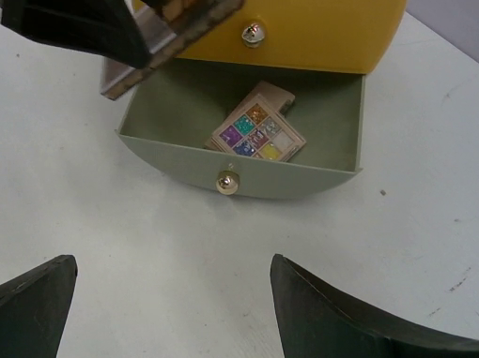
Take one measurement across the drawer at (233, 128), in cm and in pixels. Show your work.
Actual size: about 21.3 cm
Endpoints: (123, 119), (359, 140)
Apparent size = sqrt((359 - 123)^2 + (140 - 119)^2) = 237 px
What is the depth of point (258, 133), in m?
0.374
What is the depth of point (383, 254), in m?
0.360
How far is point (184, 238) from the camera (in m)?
0.388
